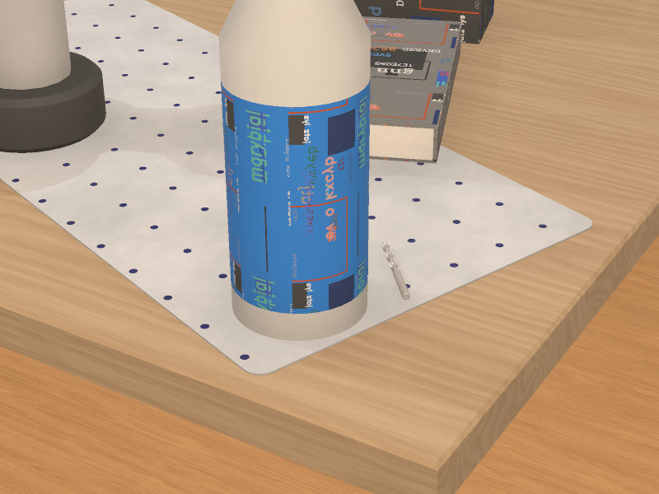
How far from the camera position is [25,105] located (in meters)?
0.76

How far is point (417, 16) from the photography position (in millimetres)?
937

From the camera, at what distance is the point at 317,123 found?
0.55m

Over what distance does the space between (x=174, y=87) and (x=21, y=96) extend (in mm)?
129

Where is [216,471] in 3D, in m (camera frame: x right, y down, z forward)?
(-0.160, 0.316, 1.820)

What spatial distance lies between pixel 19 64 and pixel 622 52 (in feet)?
1.39

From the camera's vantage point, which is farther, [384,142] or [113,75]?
[113,75]

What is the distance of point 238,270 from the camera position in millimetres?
602

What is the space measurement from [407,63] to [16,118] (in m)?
0.25

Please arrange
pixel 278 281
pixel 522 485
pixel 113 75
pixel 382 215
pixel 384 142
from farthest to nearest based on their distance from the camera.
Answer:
pixel 522 485, pixel 113 75, pixel 384 142, pixel 382 215, pixel 278 281

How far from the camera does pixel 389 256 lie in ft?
2.18

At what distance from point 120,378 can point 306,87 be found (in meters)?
0.17

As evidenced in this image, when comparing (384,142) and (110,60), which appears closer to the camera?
(384,142)

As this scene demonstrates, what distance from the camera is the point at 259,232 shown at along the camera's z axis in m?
0.58

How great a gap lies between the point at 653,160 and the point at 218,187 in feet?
0.85

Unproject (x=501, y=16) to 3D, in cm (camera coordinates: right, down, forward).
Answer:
(13.1, -17.7, 98.7)

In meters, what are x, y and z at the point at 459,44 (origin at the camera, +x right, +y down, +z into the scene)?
(0.090, -0.141, 0.895)

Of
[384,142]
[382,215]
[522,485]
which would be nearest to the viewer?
[382,215]

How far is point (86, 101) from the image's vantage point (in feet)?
2.57

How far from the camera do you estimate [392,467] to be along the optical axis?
1.769 feet

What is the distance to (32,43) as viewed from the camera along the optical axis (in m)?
0.76

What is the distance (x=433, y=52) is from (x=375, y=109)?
10.1cm
